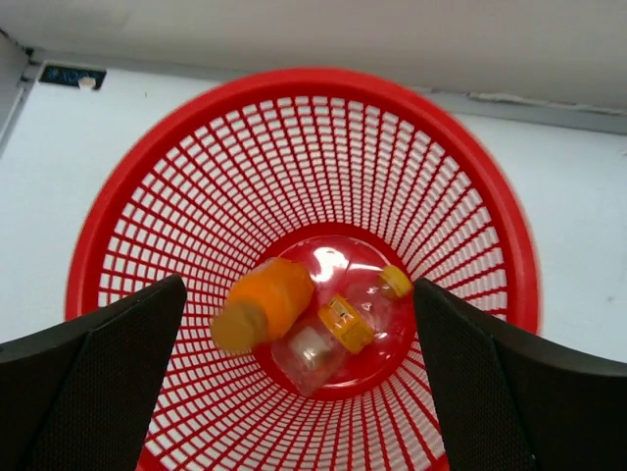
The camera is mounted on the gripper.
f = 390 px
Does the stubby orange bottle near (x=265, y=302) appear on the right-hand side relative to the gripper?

No

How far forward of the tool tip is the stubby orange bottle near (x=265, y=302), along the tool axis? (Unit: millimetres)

70 millimetres forward.

